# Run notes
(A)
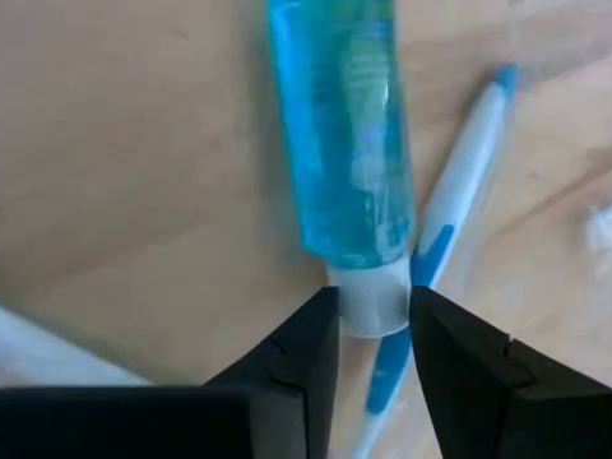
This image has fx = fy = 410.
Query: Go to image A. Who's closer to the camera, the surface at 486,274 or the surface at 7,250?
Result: the surface at 7,250
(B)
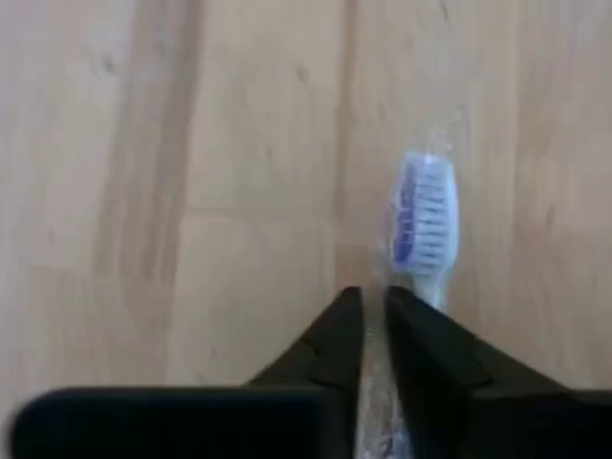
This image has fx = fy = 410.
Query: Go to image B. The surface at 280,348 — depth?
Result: 11.2 cm
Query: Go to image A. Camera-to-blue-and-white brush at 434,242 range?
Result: 13.8 cm
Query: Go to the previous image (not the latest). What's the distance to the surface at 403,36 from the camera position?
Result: 12.5 cm
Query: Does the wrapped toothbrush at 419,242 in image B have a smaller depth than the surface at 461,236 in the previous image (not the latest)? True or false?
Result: true
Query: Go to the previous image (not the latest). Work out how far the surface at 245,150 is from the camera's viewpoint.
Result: 11.1 cm
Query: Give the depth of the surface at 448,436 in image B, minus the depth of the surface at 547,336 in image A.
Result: -11.3 cm
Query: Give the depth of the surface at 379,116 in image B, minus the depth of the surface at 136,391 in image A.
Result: 7.7 cm
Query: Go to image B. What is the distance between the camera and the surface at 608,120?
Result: 10.3 cm
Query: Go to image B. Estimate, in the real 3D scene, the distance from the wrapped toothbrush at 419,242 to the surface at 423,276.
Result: 0.9 cm
